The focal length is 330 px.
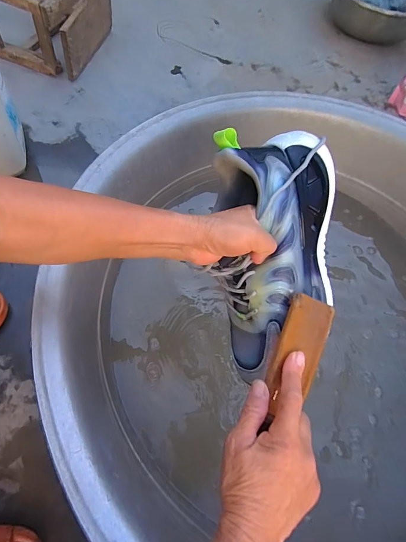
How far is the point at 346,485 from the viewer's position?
479 mm

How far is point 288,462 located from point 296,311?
129 millimetres

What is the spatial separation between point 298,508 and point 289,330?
0.140 metres

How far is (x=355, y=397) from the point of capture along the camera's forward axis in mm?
532

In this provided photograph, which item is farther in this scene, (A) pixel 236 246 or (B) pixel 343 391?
(B) pixel 343 391

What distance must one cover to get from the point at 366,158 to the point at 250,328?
46.7 centimetres

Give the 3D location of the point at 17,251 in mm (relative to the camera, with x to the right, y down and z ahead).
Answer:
(-162, -18, 269)

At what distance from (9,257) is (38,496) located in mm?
386

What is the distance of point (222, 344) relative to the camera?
524mm

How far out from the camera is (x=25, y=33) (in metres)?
0.903

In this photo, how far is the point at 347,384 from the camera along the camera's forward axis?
0.536m

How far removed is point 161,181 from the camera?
0.569 m

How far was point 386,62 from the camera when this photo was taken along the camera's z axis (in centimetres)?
108.7

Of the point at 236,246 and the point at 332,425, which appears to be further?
the point at 332,425

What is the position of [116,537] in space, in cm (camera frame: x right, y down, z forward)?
(-7.7, 22.5, 29.7)

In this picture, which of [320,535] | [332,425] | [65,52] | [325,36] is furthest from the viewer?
[325,36]

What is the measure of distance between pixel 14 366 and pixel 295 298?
466mm

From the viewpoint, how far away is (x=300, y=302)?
0.343 m

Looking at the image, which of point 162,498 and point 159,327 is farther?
point 159,327

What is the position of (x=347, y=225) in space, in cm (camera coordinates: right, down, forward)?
(27.9, -9.5, 67.0)

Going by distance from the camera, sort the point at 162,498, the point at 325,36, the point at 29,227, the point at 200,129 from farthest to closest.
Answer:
the point at 325,36 > the point at 200,129 > the point at 162,498 > the point at 29,227

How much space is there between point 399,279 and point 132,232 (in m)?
0.533

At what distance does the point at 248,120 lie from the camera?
58.6 centimetres
